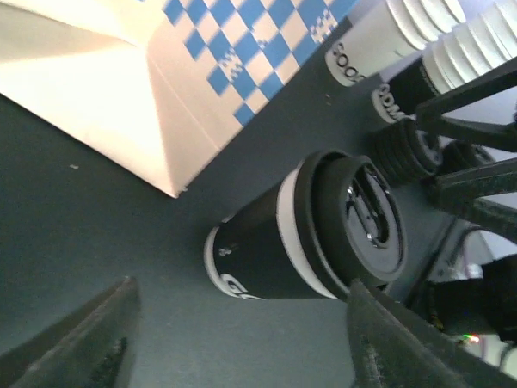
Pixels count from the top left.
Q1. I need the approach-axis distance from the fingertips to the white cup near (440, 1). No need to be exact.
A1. Approximately 37 centimeters.

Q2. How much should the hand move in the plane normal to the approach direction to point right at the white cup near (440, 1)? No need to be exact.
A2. Right by 22 centimeters, up by 9 centimeters.

